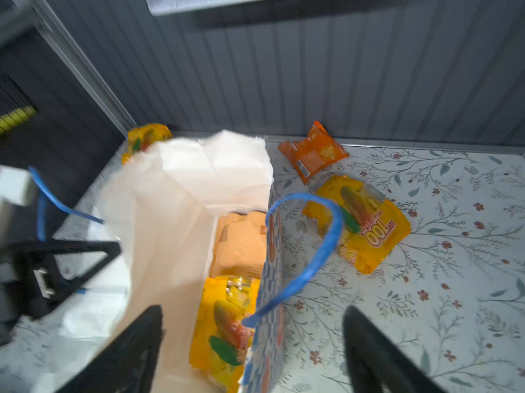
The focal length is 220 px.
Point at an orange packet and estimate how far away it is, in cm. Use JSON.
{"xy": [313, 153], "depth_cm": 54.9}
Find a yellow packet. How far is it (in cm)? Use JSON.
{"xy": [376, 227], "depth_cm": 40.1}
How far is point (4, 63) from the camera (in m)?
0.525
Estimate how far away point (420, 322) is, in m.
0.356
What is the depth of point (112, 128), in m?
0.801
